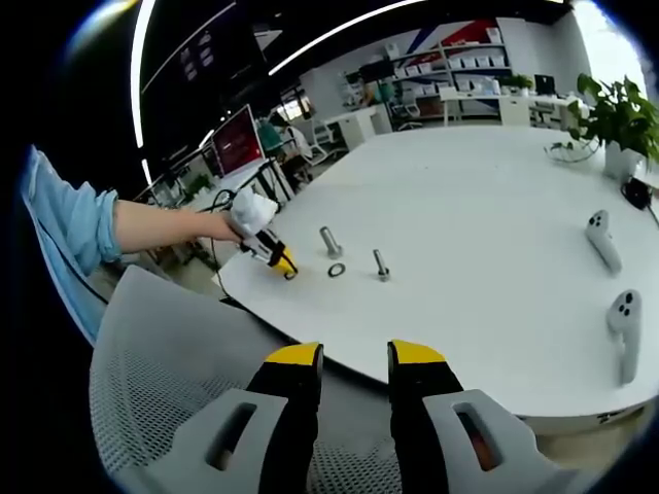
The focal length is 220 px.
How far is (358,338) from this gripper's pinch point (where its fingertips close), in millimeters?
170

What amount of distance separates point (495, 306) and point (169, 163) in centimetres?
614.1

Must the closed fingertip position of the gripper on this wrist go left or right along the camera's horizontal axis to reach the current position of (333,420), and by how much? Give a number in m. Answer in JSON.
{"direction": "left", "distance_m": 0.026}

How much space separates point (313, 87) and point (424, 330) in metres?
5.948

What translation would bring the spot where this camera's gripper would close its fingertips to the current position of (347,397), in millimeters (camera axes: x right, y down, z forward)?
(-8, 130, 94)

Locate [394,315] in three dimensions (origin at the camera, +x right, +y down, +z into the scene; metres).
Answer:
(0.070, 0.095, 0.289)

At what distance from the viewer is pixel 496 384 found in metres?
0.159

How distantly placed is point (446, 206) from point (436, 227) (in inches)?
3.08

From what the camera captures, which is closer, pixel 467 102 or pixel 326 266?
pixel 326 266

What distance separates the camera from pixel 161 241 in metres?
0.280

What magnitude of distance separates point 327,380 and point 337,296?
0.143m

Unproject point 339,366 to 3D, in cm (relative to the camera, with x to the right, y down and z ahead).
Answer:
(-0.8, 16.1, 26.2)

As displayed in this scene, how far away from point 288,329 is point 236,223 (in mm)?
204

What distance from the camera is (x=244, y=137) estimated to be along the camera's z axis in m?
0.720

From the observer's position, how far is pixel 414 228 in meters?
0.416

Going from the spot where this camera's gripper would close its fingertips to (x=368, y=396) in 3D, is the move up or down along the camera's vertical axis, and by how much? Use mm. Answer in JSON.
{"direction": "down", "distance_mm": 124}

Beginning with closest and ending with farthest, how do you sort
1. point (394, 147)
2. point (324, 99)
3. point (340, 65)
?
point (394, 147), point (340, 65), point (324, 99)

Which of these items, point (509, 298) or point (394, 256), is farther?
point (394, 256)

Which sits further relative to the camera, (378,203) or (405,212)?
(378,203)

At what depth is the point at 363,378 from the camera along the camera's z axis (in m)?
0.239

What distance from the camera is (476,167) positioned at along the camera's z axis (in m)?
0.517

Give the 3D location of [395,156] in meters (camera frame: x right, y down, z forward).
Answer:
(0.196, -0.350, 0.778)

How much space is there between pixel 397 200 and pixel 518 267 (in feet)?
1.095

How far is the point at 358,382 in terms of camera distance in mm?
236

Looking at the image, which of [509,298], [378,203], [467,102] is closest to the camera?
[509,298]

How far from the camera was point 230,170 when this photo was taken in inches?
33.81

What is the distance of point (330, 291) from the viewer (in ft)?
1.227
